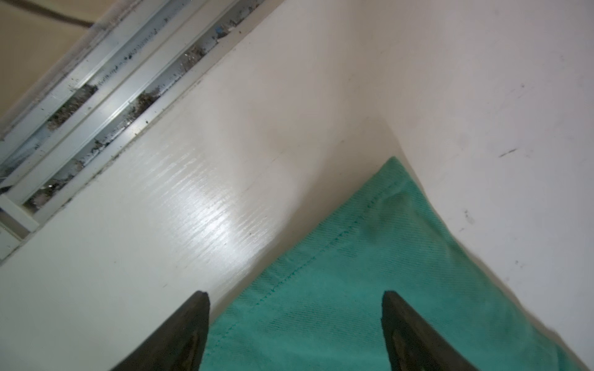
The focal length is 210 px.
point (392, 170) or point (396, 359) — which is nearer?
point (396, 359)

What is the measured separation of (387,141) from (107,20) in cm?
19.8

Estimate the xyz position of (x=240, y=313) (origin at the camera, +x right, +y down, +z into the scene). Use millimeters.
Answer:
(-38, 81, 139)

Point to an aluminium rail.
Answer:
(96,96)

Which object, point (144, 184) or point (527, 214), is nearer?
point (144, 184)

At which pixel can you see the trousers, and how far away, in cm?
[369, 273], 13.8 cm

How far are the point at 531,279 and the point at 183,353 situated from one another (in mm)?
237

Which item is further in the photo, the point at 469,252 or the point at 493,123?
the point at 469,252

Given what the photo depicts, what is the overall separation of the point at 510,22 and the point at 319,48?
109 millimetres

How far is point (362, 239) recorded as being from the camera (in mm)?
134

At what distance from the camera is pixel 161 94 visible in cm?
12.9

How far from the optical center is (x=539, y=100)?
0.418ft

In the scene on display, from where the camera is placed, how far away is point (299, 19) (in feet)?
0.35

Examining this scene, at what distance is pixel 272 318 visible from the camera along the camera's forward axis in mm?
142

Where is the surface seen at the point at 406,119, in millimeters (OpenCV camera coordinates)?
(66, -36, 123)

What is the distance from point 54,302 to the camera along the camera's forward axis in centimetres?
13.1

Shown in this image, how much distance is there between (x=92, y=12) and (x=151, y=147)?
0.311 ft

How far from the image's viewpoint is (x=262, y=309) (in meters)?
0.14

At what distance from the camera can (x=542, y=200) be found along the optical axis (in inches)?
5.65
